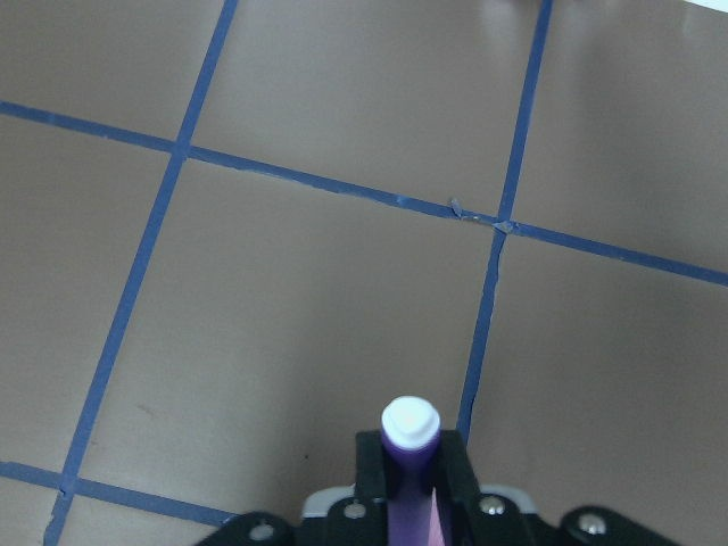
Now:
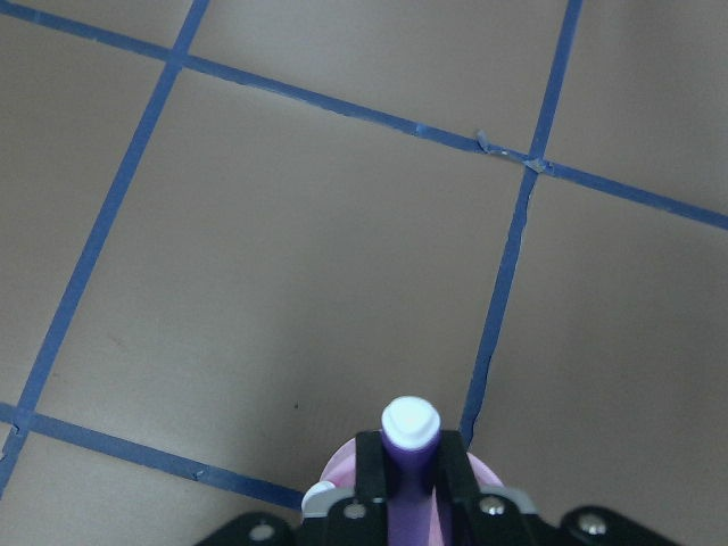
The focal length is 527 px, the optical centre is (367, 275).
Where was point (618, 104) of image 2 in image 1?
[573, 166]
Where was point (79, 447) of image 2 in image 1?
[119, 506]
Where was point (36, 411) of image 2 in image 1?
[79, 476]
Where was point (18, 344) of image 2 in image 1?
[59, 417]
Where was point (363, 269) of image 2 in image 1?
[357, 330]
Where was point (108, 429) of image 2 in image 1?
[143, 488]
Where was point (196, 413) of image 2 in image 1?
[219, 469]
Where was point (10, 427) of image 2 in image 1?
[57, 492]
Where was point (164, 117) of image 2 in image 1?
[173, 204]
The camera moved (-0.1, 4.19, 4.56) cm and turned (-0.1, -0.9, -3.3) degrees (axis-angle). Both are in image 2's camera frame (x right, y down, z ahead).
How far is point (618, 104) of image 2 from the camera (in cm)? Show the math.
Match in image 1: (573, 166)
Lens distortion: small
With the camera's turn undone = (573, 166) rotated by (0.1, 0.9, 3.3) degrees = (589, 177)
Disparity in y = 177 − 104 = 73 px
Pixels from centre = 177 − 275 = -98 px
Depth = (focal length × move down − pixels from centre × move ahead) / disparity = (527 × 4.19 − (-98) × 4.56) / 73 = (2208.13 − (-446.88)) / 73 = 2655.01 / 73 = 36.4 cm
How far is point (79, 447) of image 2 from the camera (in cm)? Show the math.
Match in image 1: (119, 506)
Lens distortion: small
With the camera's turn undone = (119, 506) rotated by (0.1, 0.9, 3.3) degrees = (117, 489)
Disparity in y = 489 − 447 = 42 px
Pixels from centre = 489 − 275 = 214 px
Depth = (focal length × move down − pixels from centre × move ahead) / disparity = (527 × 4.19 − 214 × 4.56) / 42 = (2208.13 − 975.84) / 42 = 1232.29 / 42 = 29.3 cm
